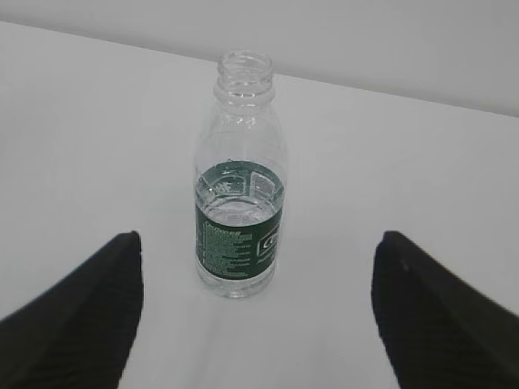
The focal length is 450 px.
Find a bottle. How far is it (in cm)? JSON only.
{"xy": [240, 156], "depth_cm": 25.5}
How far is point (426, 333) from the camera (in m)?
0.090
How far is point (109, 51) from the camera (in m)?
0.585
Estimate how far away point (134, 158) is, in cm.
43.0
